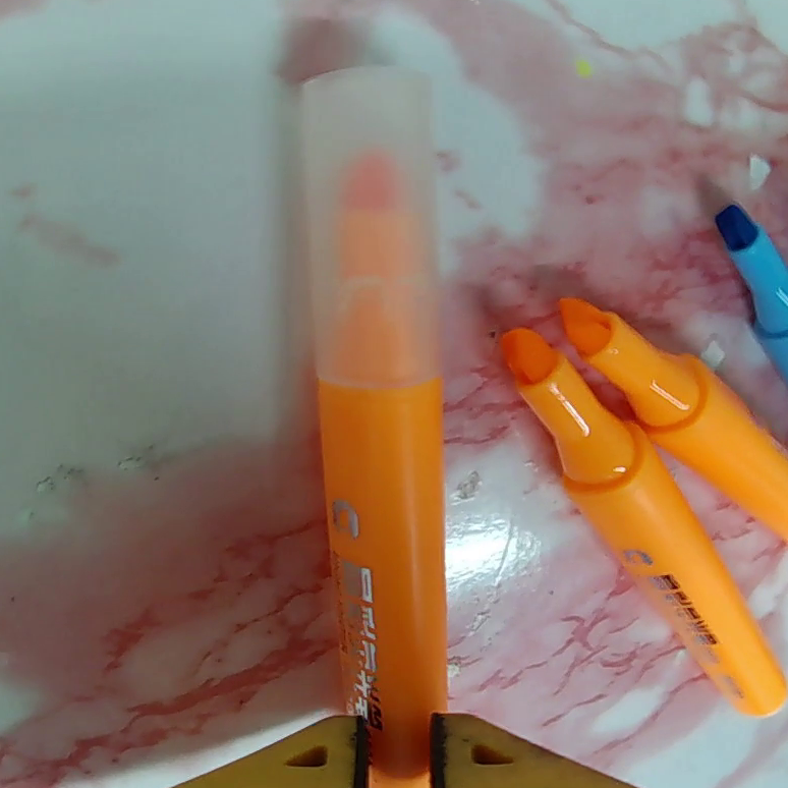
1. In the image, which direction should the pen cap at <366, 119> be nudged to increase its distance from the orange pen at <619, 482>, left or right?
left
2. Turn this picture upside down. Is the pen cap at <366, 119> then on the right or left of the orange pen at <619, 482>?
right
